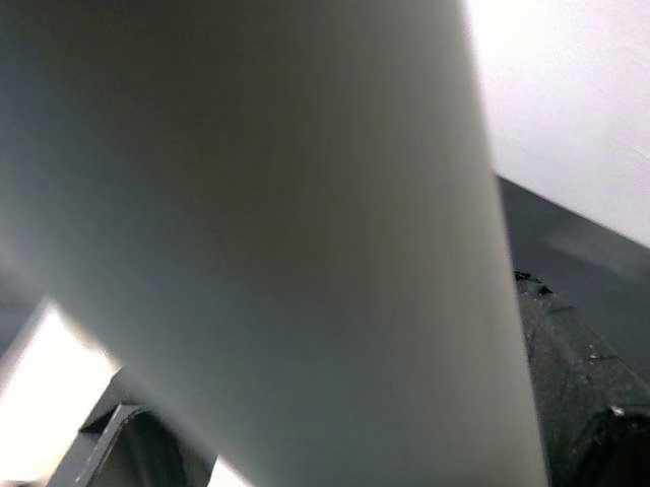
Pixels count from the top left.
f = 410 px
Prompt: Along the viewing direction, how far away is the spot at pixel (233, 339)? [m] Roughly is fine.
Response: Somewhere near 0.08 meters.

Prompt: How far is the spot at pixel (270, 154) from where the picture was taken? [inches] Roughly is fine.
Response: Maybe 3 inches.

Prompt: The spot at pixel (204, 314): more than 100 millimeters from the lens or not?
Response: nope

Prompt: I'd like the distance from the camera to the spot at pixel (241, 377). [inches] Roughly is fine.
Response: Around 3 inches.

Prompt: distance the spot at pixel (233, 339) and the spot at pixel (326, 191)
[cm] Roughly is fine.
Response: My estimate is 4 centimeters.

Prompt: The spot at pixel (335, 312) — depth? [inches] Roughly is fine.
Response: Estimated at 3 inches.

